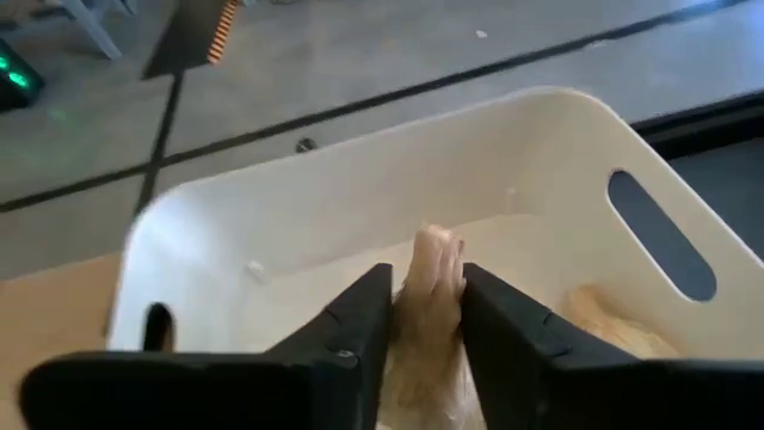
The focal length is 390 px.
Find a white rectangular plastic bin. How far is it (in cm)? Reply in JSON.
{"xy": [497, 169], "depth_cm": 19.0}
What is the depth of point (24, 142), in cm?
207.1
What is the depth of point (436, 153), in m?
0.17
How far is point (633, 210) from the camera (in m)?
0.21
